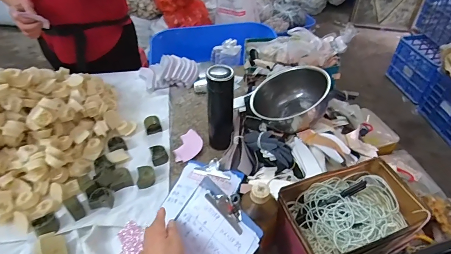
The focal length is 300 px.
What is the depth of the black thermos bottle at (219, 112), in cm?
71.4
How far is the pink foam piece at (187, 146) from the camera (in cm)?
78.1
